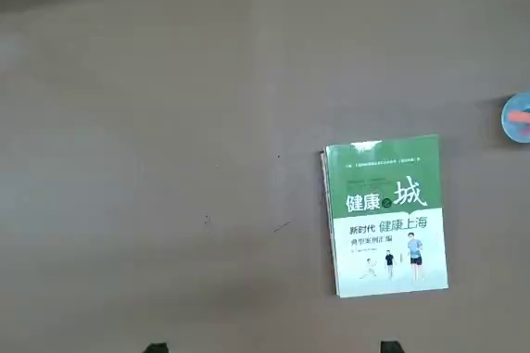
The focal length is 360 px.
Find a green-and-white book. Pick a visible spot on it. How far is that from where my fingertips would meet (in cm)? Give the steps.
Where the fingertips would meet: at (278, 344), depth ≈ 15.6 cm
Green-and-white book: at (382, 183), depth ≈ 55.3 cm
Forward = object depth − fingertip depth = 55.3 − 15.6 = 39.7 cm
Right of the fingertips ≈ 13.9 cm
Down from the fingertips ≈ -10.8 cm
Total distance = √(forward² + right² + down²) = √(39.7² + 13.9² + (-10.8)²) = 43.4 cm
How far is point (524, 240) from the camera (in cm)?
60.5
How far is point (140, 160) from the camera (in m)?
0.59
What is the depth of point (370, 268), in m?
0.56
